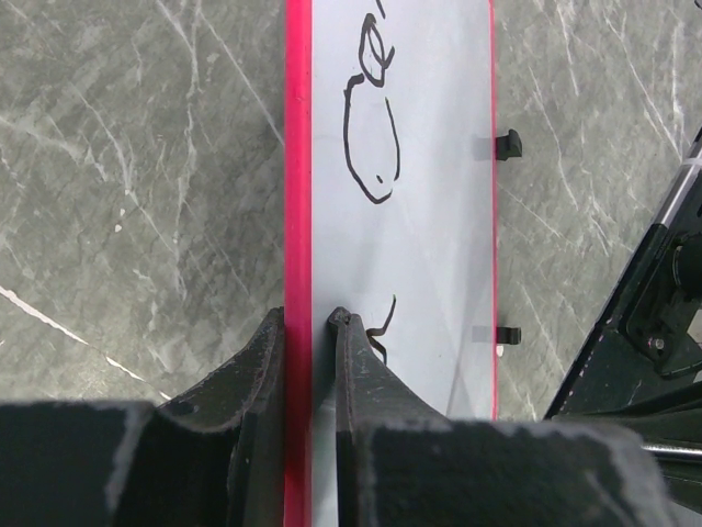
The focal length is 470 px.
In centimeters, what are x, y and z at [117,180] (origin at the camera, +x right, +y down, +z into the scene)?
(-14.9, -5.3, 29.8)

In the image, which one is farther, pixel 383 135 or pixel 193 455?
pixel 383 135

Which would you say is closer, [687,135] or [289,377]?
[289,377]

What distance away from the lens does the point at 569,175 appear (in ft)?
1.414

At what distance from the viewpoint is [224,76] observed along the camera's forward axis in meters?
0.324

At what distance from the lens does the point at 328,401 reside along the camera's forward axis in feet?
0.443

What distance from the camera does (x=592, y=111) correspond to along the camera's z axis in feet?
1.454

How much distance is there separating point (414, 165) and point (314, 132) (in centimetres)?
8.0

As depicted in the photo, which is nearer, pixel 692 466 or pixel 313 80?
pixel 313 80

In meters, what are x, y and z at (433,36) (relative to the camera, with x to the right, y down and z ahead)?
(0.040, -0.111, 0.233)

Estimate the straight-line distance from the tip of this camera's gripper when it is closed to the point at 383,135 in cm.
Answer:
7.7

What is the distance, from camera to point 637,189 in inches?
18.15

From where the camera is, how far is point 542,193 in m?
0.419

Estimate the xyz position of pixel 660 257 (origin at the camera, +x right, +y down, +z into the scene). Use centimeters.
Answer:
(29.6, -0.6, 45.7)

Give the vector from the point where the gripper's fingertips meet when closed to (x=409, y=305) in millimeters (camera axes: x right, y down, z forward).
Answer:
(35, 0, 53)

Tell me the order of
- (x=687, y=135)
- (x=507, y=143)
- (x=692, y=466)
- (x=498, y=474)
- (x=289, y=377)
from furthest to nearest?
(x=687, y=135)
(x=507, y=143)
(x=692, y=466)
(x=289, y=377)
(x=498, y=474)

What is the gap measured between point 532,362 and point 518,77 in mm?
247

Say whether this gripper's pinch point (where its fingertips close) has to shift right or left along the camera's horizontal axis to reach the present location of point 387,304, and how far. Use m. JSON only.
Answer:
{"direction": "right", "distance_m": 0.024}

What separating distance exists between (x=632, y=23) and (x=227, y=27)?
392 mm

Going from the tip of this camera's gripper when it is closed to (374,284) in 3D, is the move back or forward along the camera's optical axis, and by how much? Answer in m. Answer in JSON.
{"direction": "forward", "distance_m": 0.023}

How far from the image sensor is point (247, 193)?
0.327m

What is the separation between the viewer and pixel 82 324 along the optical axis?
0.946ft

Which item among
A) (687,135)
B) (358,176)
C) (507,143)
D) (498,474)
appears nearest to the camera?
(498,474)

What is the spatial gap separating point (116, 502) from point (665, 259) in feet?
1.732

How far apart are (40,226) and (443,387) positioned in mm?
255

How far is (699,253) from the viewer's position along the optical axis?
435mm

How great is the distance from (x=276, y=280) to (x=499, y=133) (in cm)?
22.8
